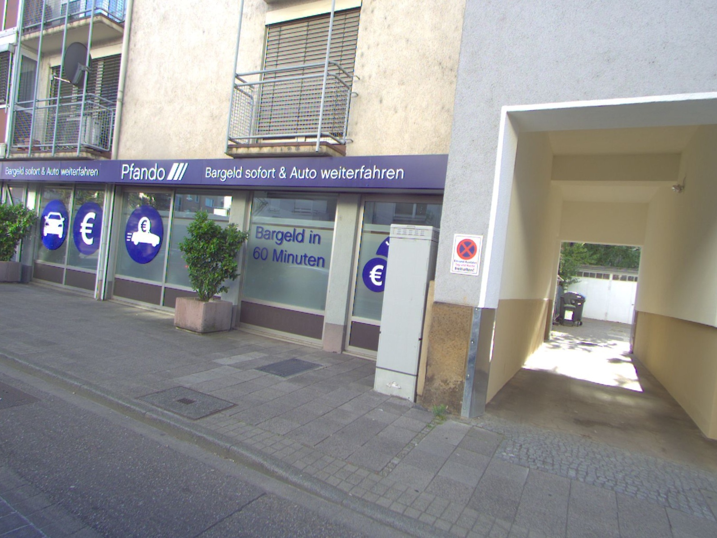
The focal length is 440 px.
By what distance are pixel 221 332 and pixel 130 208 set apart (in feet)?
14.3

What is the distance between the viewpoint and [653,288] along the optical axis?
33.5 feet

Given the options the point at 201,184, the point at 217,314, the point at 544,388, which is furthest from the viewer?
the point at 201,184

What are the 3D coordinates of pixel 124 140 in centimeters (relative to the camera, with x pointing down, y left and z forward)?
(-268, 506, 953)

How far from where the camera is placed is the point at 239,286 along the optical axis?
7.93m

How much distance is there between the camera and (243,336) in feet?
24.4

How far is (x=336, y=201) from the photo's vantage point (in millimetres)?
8361

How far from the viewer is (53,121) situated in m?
9.81

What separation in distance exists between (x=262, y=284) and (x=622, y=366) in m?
7.94

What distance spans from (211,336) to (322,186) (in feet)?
9.66

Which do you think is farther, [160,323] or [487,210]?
[160,323]

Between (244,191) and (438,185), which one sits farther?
(244,191)

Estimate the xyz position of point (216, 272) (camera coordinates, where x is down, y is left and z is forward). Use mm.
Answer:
(66, 2386, 7385)

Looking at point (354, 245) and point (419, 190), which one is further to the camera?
point (354, 245)

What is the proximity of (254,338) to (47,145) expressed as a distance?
6857 mm

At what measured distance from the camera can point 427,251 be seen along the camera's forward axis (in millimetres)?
4887

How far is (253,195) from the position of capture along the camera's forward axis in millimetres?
7945

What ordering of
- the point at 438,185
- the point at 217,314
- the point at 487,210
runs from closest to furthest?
the point at 487,210 → the point at 438,185 → the point at 217,314

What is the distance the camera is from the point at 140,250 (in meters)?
9.23

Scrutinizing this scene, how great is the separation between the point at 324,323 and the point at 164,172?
4.13m

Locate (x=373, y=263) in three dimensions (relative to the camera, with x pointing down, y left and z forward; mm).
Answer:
(-74, -232, 6780)

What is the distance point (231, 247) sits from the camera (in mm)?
7315

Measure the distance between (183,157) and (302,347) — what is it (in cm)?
449
